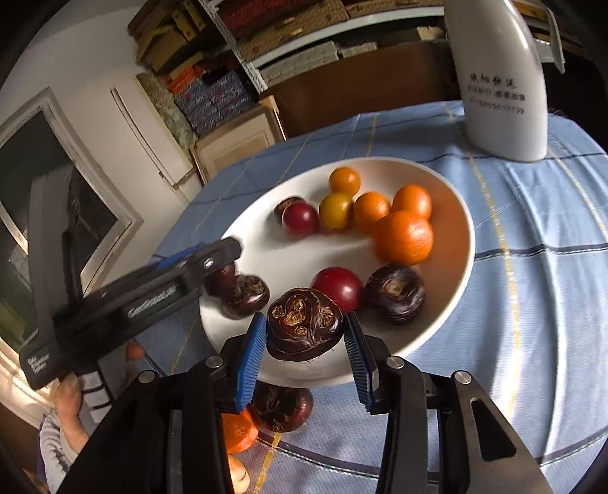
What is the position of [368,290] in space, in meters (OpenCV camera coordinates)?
(0.040, 0.020, 0.145)

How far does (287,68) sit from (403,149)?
973 millimetres

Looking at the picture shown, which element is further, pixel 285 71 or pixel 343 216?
pixel 285 71

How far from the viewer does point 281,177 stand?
1.343 ft

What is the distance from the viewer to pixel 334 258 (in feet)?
0.71

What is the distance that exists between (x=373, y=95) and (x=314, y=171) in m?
0.87

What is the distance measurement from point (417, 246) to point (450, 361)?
0.266ft

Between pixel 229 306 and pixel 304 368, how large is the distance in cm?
9.1

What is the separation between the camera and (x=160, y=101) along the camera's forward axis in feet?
3.40

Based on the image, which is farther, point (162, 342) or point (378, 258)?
point (162, 342)

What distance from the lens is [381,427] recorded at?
0.372ft

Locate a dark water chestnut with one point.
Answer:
(304, 329)

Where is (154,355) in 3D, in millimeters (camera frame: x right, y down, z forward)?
(-205, 130, 248)

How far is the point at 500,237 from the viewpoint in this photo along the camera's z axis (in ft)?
0.50

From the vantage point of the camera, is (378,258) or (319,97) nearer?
(378,258)

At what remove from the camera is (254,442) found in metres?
0.14

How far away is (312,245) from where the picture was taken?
241mm

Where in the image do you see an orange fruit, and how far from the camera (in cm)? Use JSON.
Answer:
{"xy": [238, 429], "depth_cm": 12.3}

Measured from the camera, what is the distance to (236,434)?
0.12m
